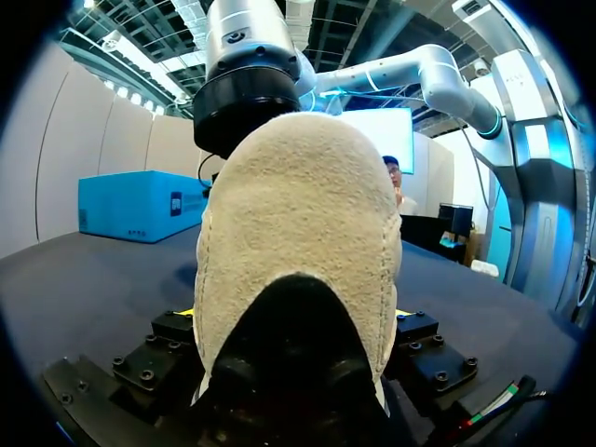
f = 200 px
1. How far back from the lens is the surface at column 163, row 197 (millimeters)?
The surface at column 163, row 197 appears at a camera distance of 335mm.
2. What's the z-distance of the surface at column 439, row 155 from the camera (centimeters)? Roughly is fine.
The distance between the lens and the surface at column 439, row 155 is 207cm.
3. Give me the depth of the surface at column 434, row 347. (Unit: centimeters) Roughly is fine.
From the lens, the surface at column 434, row 347 is about 5cm away.
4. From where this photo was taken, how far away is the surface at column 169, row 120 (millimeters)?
The estimated depth of the surface at column 169, row 120 from the camera is 1872mm.
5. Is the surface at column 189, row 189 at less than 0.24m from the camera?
no
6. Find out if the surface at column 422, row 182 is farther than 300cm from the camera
no
